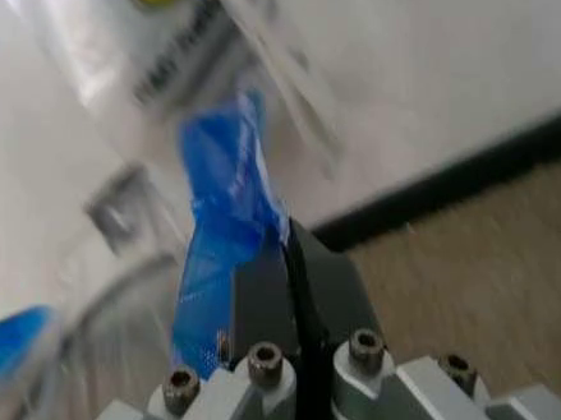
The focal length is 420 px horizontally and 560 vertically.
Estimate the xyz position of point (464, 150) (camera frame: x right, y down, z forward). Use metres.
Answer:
(0.213, -0.052, 0.507)

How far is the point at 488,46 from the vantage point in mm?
445

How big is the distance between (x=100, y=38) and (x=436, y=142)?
37.5cm

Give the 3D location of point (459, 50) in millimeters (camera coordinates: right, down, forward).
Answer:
(181, -121, 446)

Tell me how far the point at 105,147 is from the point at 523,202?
1.657ft

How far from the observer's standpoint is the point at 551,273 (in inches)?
17.55

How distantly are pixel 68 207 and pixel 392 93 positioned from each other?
1.456 ft

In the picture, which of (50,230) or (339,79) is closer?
(339,79)

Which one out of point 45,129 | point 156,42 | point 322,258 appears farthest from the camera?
point 45,129

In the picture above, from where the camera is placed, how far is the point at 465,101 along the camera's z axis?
475mm

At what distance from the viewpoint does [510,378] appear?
40.9 cm

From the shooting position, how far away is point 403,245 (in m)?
0.551

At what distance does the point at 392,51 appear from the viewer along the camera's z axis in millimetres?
447

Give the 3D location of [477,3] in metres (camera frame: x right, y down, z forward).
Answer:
(0.187, -0.148, 0.422)

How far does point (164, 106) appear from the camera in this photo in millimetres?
410

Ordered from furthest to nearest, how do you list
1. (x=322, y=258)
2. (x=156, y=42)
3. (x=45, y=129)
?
(x=45, y=129) > (x=156, y=42) > (x=322, y=258)

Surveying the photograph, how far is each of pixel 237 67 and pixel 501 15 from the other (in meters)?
0.260

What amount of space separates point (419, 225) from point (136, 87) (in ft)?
1.222

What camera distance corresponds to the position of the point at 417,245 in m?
0.542

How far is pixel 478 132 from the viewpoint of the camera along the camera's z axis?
49.5 centimetres

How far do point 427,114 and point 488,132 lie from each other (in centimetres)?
7.4

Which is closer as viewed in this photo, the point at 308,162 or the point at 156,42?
the point at 156,42

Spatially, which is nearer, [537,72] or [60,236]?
[537,72]
